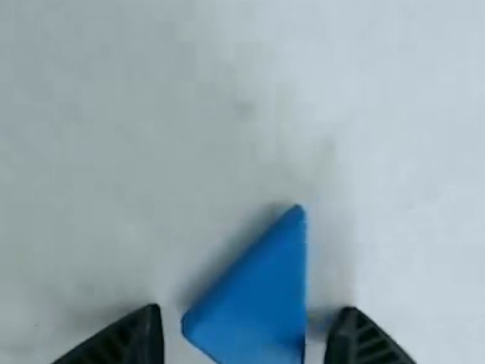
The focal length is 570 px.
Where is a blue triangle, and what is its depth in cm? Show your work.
Location: (257, 312)
Edge pixels: (183, 316), (306, 316)
Apparent size = 306 - 183 = 123 px
Actual size ~ 2.7 cm
Distance = focal length * actual size / apparent size = 570 * 2.7 / 123 = 12.5 cm
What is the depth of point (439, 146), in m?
0.120
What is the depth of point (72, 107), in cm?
11.7
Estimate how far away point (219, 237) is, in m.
0.126
